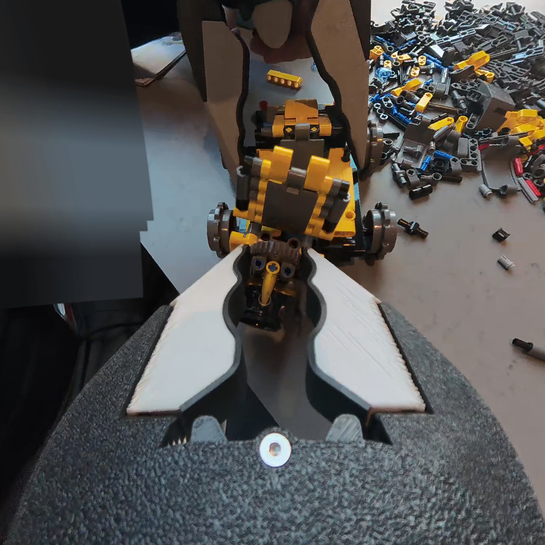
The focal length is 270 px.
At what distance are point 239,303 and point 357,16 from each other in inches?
7.02

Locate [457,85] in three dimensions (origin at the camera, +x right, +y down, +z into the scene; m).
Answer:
(0.180, -0.181, 0.262)

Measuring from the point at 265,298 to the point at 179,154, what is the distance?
0.637 feet

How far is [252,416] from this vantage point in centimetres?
17.1

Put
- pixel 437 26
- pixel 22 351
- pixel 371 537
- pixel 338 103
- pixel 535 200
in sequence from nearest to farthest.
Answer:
pixel 371 537, pixel 338 103, pixel 535 200, pixel 22 351, pixel 437 26

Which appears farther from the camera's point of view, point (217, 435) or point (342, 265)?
point (342, 265)

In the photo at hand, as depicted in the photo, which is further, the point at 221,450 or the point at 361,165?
the point at 361,165

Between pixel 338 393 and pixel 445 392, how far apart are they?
0.026 m

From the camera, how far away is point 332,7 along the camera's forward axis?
156 mm

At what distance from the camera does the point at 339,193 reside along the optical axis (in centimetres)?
12.5

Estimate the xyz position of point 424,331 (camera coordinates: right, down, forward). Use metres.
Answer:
(0.103, 0.040, 0.180)

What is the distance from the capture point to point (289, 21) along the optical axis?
180mm

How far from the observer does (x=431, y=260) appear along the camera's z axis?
7.87 inches

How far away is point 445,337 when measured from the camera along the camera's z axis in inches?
6.98

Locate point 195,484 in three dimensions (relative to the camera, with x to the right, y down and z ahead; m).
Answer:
(-0.013, 0.037, 0.046)

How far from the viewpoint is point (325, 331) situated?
0.273ft

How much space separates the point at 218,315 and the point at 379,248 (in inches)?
5.16

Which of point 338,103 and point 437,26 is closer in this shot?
point 338,103

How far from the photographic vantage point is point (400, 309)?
0.187 metres

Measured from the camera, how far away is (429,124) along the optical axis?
0.227m

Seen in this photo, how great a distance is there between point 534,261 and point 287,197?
0.644ft

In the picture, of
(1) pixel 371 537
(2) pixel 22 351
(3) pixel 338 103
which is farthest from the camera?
(2) pixel 22 351

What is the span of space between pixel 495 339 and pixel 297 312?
131 mm
